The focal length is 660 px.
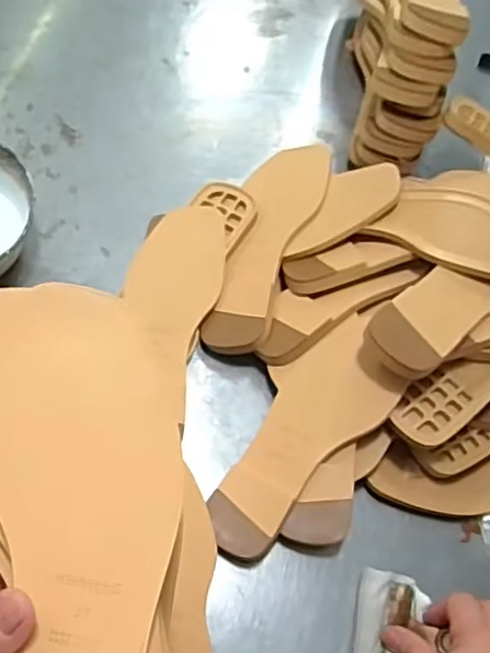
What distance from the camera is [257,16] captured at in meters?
0.825

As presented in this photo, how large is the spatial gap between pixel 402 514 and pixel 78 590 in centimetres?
38.5

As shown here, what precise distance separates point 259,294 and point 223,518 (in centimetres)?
21.0

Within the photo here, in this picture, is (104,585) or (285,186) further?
(285,186)

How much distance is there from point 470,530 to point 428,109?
0.392 metres

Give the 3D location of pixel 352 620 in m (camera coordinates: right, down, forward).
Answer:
(0.086, 0.244, 0.525)

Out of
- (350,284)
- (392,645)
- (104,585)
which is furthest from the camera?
(350,284)

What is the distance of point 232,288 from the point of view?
62.3 cm

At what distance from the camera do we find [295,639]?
507 millimetres

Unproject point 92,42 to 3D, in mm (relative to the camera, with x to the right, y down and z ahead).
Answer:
(-174, -301, 766)

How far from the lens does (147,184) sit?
2.267 feet

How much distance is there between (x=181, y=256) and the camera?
62.3 cm

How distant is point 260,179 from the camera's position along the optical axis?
683 millimetres

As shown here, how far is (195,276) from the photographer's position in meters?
0.619

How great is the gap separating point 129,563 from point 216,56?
0.656 metres

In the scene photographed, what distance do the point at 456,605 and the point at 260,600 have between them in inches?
5.72

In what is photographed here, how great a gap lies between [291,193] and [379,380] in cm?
21.0

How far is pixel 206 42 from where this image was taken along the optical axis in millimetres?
795

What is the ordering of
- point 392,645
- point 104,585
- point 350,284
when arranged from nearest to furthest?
point 104,585
point 392,645
point 350,284

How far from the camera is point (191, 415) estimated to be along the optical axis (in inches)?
23.32

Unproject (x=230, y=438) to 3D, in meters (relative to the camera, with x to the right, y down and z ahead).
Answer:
(-0.016, 0.105, 0.585)
